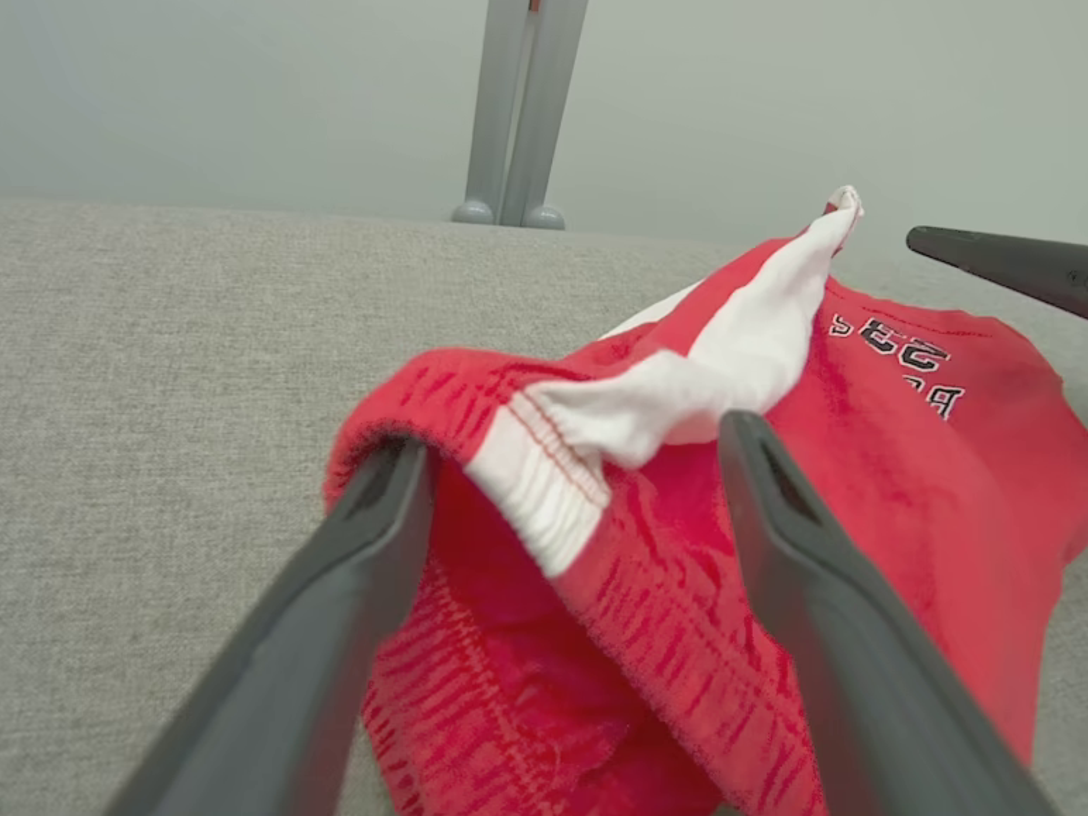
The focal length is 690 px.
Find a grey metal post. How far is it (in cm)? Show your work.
Position in the image: (526, 51)
Edge pixels: (481, 59), (573, 71)
Size in the image = √((573 - 481)² + (71 - 59)²) = 93 px
Physical size ≈ 7.8 cm
Depth = focal length · physical size / size in the image = 690 · 7.8 / 93 = 57.9 cm
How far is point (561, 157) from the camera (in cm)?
63.5
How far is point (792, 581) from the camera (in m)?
0.079
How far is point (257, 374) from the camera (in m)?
0.222
